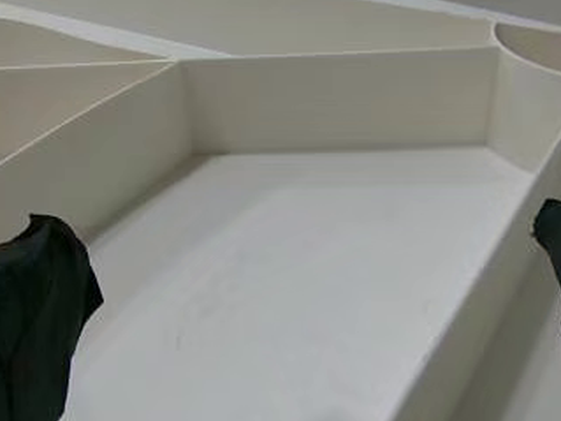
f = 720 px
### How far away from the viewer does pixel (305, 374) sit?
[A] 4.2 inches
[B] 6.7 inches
[B] 6.7 inches

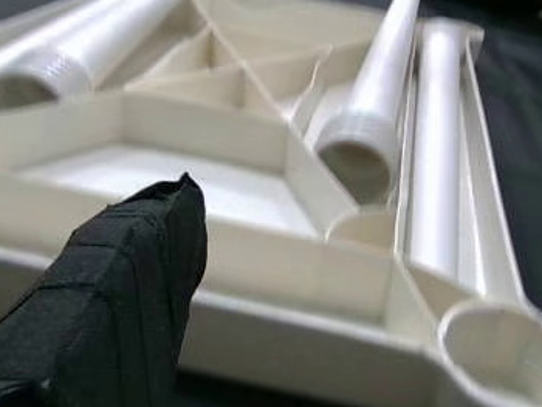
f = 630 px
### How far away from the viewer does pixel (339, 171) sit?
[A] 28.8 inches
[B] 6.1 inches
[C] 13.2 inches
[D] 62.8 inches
[C] 13.2 inches

